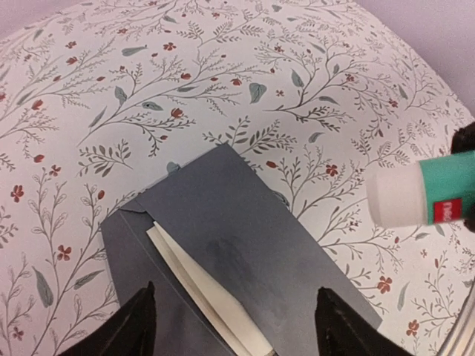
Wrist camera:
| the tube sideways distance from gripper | Right 6 cm. |
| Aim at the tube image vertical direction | Up. |
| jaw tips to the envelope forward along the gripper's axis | 8 cm. |
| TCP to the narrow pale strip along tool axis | 5 cm. |
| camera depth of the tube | 6 cm. |
